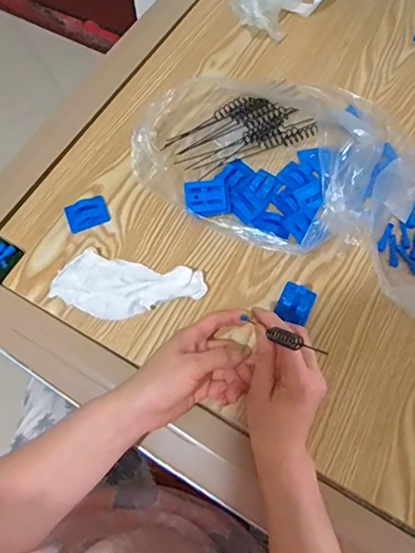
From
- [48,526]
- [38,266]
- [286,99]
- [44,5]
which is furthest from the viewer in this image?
[44,5]

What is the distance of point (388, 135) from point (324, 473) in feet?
1.277

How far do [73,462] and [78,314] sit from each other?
0.150 m

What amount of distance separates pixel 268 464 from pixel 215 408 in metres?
0.081

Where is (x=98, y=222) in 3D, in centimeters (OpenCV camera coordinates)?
(-12.2, -6.2, 54.8)

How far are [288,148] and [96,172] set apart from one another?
0.768 feet

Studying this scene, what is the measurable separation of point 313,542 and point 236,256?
26.8 centimetres

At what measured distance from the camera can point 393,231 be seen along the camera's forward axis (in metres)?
0.536

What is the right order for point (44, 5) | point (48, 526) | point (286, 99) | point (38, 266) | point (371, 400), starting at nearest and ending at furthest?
1. point (48, 526)
2. point (371, 400)
3. point (38, 266)
4. point (286, 99)
5. point (44, 5)

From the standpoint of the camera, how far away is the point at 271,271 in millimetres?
525

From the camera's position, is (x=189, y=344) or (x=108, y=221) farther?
(x=108, y=221)

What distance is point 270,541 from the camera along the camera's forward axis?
431mm

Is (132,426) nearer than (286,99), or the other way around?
(132,426)

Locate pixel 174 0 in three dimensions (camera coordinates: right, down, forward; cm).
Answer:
(-5.0, -41.4, 68.2)

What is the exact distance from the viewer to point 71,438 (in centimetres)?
41.5

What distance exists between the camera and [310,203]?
1.758 feet

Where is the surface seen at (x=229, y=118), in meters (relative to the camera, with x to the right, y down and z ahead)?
(0.028, -0.197, 0.578)

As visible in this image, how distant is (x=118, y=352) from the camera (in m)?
0.504

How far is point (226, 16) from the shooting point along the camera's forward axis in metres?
0.660

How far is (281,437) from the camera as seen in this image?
414 millimetres

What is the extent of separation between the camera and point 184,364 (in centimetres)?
43.0

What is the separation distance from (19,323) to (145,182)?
8.84 inches

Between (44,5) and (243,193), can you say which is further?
(44,5)
